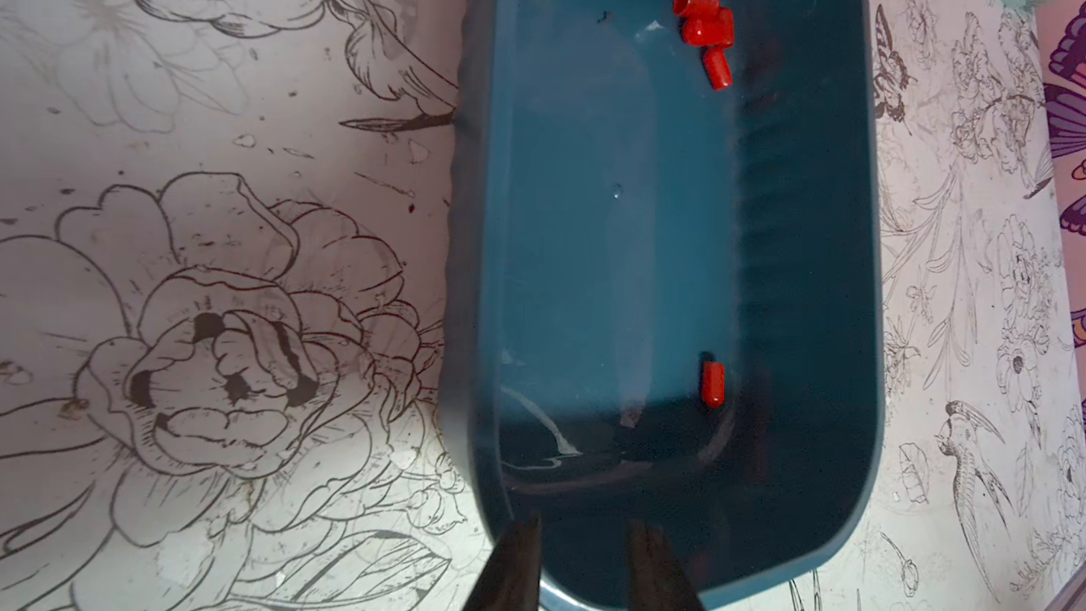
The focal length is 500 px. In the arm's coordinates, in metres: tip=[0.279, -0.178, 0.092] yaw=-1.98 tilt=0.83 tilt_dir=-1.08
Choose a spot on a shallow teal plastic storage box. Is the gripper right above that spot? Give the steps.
Shallow teal plastic storage box: at (663, 217)
Spot straight below the gripper: (444, 469)
Offset right in the image ≈ 0.090 m
Offset up in the image ≈ 0.088 m
Image right, in the arm's axes = (cos(yaw), sin(yaw)) = (cos(-1.98), sin(-1.98)) = (-0.398, -0.917)
Image up, in the arm's axes = (-sin(yaw), cos(yaw)) = (0.917, -0.398)
Move = offset right × image right + offset up × image up = 0.090 × (-0.398, -0.917) + 0.088 × (0.917, -0.398) = (0.045, -0.118) m
New position = tip + move = (0.279, -0.178) + (0.045, -0.118) = (0.324, -0.296) m
Distance to move = √(0.045² + (-0.118)²) = 0.126 m
Lined up (within 0.02 m)? 0.126 ≥ 0.02, so no
